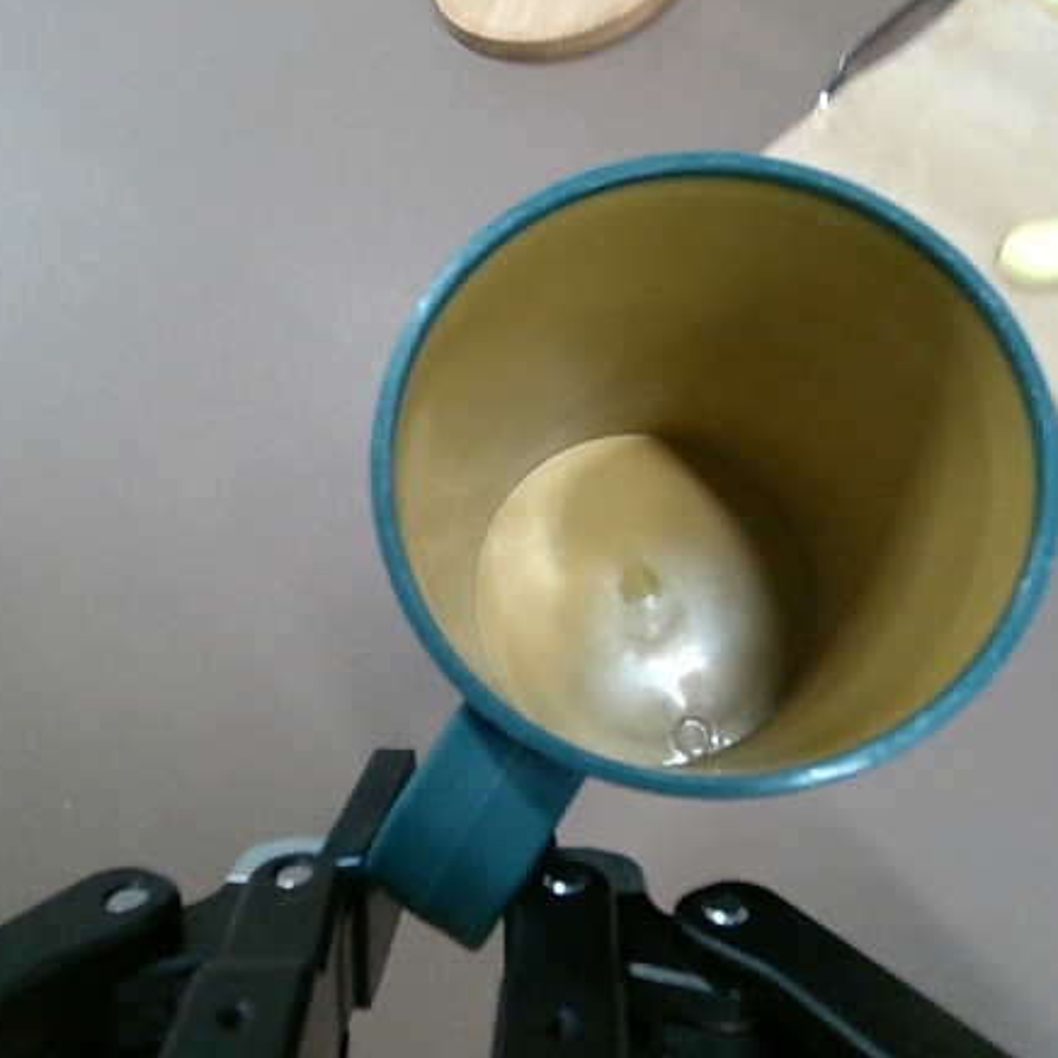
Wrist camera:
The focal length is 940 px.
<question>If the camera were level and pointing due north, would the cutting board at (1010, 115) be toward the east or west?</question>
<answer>east</answer>
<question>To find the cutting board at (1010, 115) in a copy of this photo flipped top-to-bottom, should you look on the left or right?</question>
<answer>right</answer>
